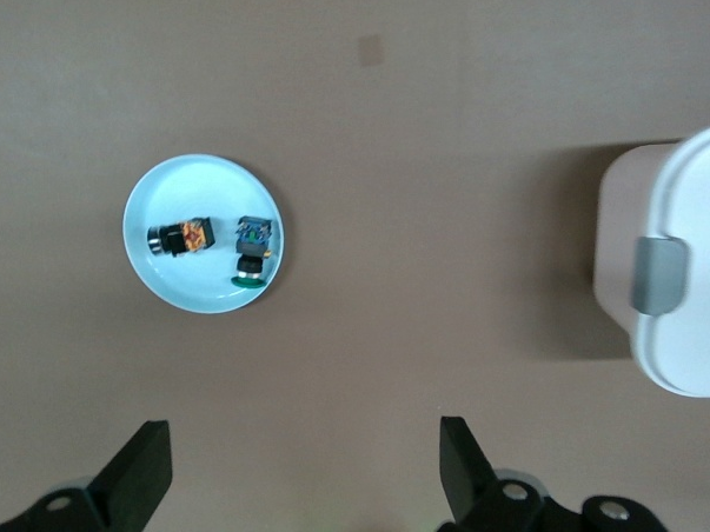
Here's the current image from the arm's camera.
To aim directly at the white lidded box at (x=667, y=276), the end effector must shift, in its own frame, up.
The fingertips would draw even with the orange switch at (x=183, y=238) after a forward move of 34.9 centimetres.
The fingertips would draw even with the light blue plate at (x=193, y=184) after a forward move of 36.3 centimetres.
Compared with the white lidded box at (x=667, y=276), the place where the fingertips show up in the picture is lower.
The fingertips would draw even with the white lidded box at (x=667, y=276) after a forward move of 20.5 centimetres.
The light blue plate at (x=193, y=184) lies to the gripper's left.
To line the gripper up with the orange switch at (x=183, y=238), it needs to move 16.2 centimetres to the left.
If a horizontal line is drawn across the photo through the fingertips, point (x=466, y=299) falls above it.
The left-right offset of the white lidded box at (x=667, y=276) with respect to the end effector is 27.7 centimetres to the right.
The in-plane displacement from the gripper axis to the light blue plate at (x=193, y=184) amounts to 15.3 centimetres to the left and 11.1 centimetres up.
